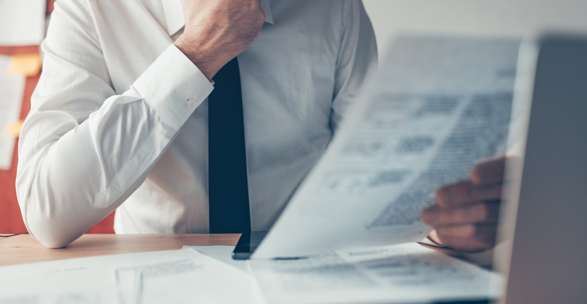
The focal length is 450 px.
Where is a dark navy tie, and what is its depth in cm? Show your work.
Position in the image: (228, 154)
Edge pixels: (225, 65), (229, 233)
Size in the image = √((229 − 225)² + (233 − 65)²) = 168 px
Real size ≈ 30.3 cm
Distance = focal length × real size / size in the image = 450 × 30.3 / 168 = 81.2 cm
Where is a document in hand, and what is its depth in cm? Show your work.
Position in the image: (401, 147)
Edge pixels: (255, 257), (518, 41)
Size in the image = √((518 − 255)² + (257 − 41)²) = 340 px
Real size ≈ 30.9 cm
Distance = focal length × real size / size in the image = 450 × 30.9 / 340 = 40.9 cm
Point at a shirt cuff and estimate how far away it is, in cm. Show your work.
Position in the image: (173, 86)
Edge pixels: (158, 57), (189, 116)
Size in the image = √((189 − 158)² + (116 − 57)²) = 67 px
Real size ≈ 10.6 cm
Distance = focal length × real size / size in the image = 450 × 10.6 / 67 = 71.2 cm
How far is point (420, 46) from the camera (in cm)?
36.0
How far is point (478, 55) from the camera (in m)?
0.371
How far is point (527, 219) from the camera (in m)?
0.384
